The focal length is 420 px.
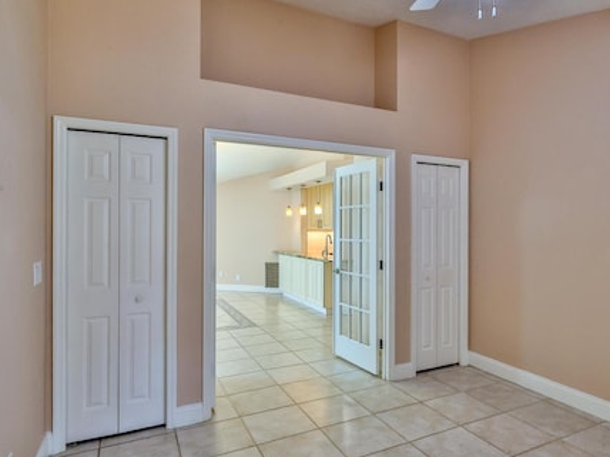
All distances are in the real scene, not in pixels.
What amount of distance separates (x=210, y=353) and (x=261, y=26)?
2.80 m

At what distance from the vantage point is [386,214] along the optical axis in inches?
153

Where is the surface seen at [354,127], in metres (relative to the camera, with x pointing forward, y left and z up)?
(3.75, -0.45, 0.91)

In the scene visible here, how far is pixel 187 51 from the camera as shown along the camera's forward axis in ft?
10.5

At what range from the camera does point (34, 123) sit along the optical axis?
8.56ft

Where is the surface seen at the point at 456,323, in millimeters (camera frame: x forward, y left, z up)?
(4225, -1588, -993)

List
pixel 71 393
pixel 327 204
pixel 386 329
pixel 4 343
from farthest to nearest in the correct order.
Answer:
pixel 327 204, pixel 386 329, pixel 71 393, pixel 4 343

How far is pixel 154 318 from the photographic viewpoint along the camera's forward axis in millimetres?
3164

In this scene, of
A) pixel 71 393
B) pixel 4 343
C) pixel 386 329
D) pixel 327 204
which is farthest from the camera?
pixel 327 204

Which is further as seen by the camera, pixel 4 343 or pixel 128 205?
pixel 128 205

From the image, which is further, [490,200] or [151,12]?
[490,200]

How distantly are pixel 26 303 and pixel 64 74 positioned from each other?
1460 millimetres

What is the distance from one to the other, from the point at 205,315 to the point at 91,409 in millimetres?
919

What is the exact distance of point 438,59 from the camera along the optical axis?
13.3ft

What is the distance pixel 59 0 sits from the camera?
2.90 meters

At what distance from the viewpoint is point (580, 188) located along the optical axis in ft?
10.4

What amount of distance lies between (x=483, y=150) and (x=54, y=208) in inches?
143

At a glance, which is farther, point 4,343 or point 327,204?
point 327,204

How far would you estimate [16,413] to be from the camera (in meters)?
2.25

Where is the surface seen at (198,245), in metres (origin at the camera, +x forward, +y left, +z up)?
(3.24, 0.76, -0.13)

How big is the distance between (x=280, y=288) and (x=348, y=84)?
19.8 ft

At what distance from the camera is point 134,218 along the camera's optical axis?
3107 millimetres

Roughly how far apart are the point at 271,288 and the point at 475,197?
6208mm
